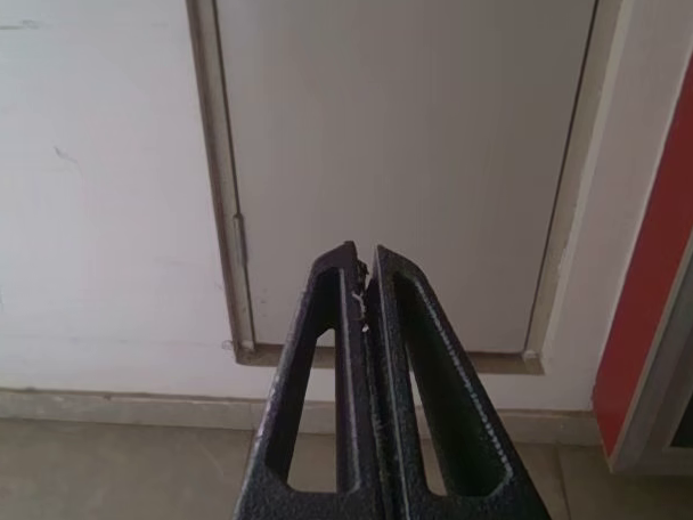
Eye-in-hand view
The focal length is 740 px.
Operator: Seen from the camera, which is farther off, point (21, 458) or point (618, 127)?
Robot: point (21, 458)
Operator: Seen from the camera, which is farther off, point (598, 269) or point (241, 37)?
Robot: point (598, 269)
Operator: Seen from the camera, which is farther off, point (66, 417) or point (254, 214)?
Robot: point (66, 417)
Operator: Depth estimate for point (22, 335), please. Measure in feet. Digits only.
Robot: 4.5
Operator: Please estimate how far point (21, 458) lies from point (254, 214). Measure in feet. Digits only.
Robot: 2.3
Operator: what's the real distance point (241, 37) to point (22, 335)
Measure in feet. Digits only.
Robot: 2.4
